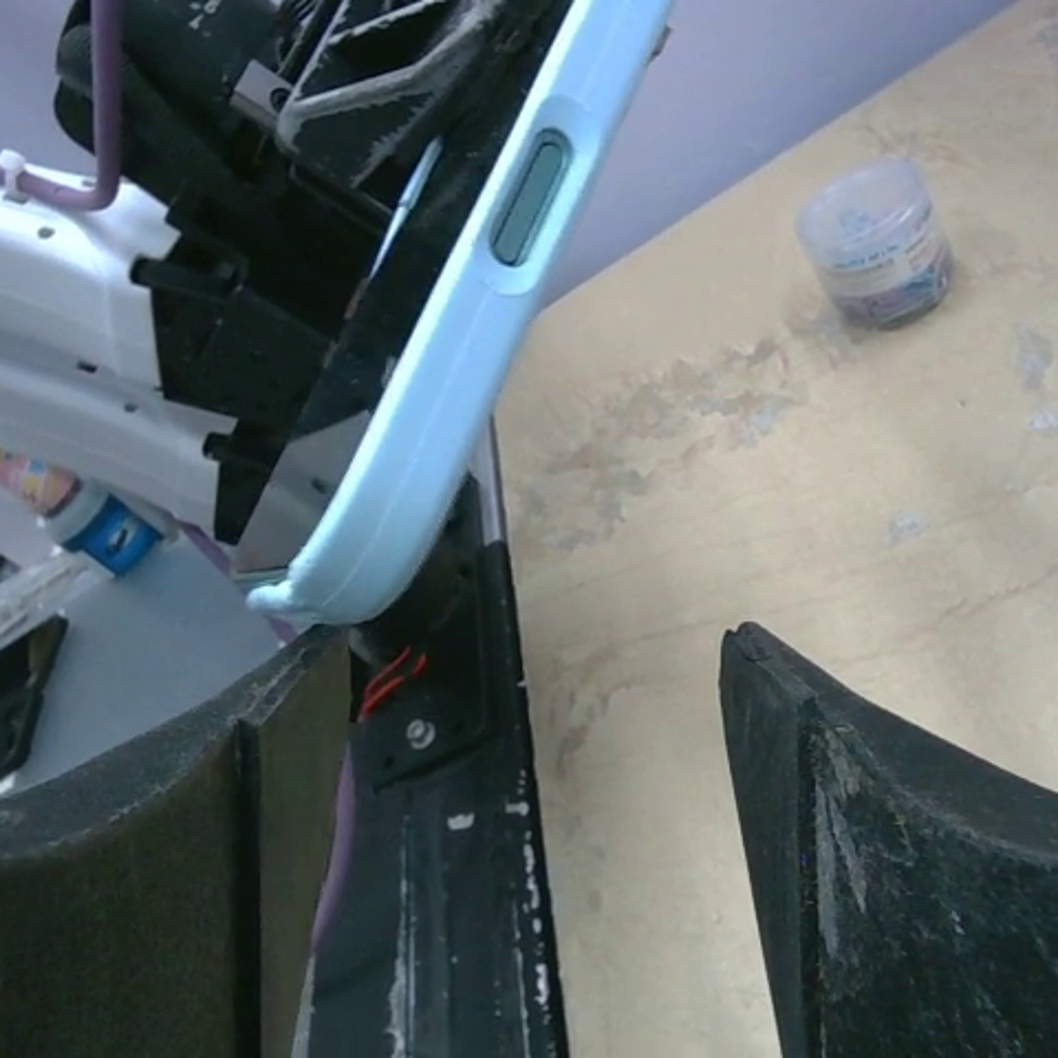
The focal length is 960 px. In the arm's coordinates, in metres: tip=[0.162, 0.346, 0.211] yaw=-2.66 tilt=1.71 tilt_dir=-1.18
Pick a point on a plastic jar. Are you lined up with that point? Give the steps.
Plastic jar: at (873, 241)
Going straight down, the gripper lands at: (940, 1053)
Error right in the image ~ 0.083 m (as if seen from straight overhead; perspective puts the point's pixel left of the landing spot)
Error up in the image ~ 0.302 m
Image right, in the arm's axes = (cos(yaw), sin(yaw)) = (cos(-2.66), sin(-2.66)) = (-0.886, -0.463)
Image up, in the arm's axes = (-sin(yaw), cos(yaw)) = (0.463, -0.886)
Move = error right * image right + error up * image up = 0.083 * (-0.886, -0.463) + 0.302 * (0.463, -0.886) = (0.066, -0.306) m
Target = tip + move = (0.162, 0.346) + (0.066, -0.306) = (0.228, 0.040) m
Length of the move = sqrt(0.066**2 + (-0.306)**2) = 0.313 m
Lined up (within 0.02 m)? 0.313 >= 0.02, so no
